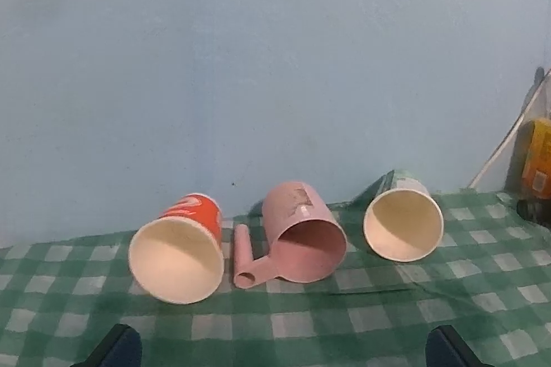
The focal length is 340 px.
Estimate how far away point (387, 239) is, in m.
0.388
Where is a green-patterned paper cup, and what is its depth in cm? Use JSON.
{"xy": [403, 221], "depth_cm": 38.3}
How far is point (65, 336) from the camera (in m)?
0.266
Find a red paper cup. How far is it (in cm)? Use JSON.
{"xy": [176, 259], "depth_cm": 34.4}
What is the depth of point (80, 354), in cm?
25.1
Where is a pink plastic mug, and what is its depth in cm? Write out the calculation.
Pixel: (307, 244)
Edges: (283, 183), (291, 281)
Apparent size = sqrt((291 - 283)^2 + (281 - 183)^2) = 98 px
Actual size: about 10.6 cm
Distance = focal length * actual size / apparent size = 340 * 10.6 / 98 = 36.8 cm
